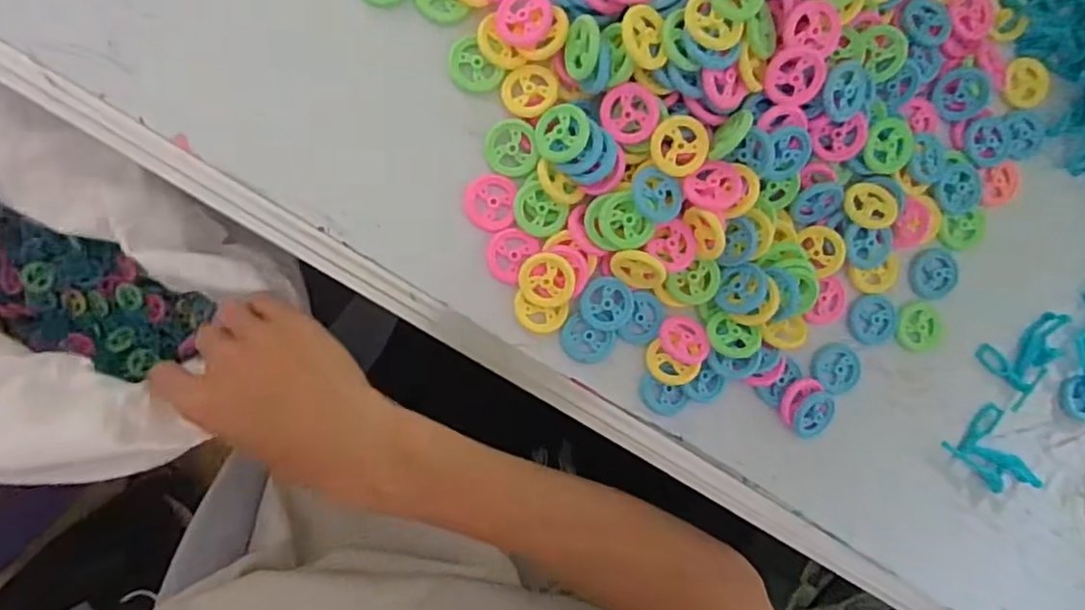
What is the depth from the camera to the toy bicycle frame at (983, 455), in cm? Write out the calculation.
Edges: (975, 413), (1042, 487)
True size across the view ≈ 6.1 cm
Size in the image = √((1042 − 975)² + (487 − 413)²) = 100 px
Focal length ≈ 620 px
Depth = focal length × true size ÷ size in the image = 620 × 6.1 ÷ 100 = 37.8 cm
